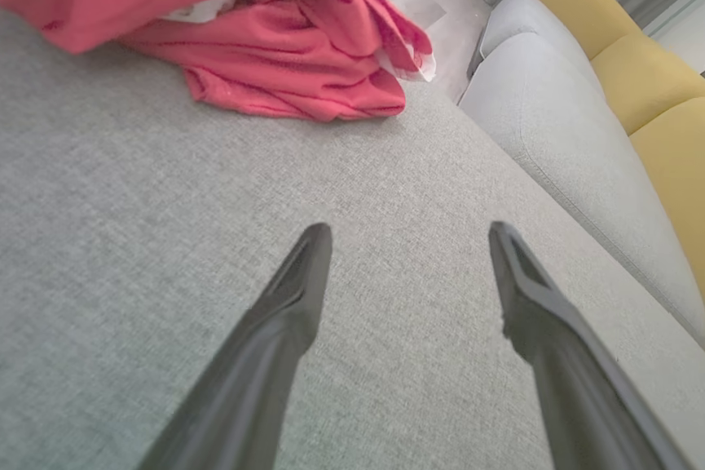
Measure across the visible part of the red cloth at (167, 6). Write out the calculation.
Actual span ≈ 16.6 cm
Opposite edges: (1, 6), (392, 6)
Apparent span = 392 − 1 = 391 px
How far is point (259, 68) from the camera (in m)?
0.192
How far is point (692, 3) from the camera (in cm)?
277.9
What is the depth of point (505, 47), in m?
1.343
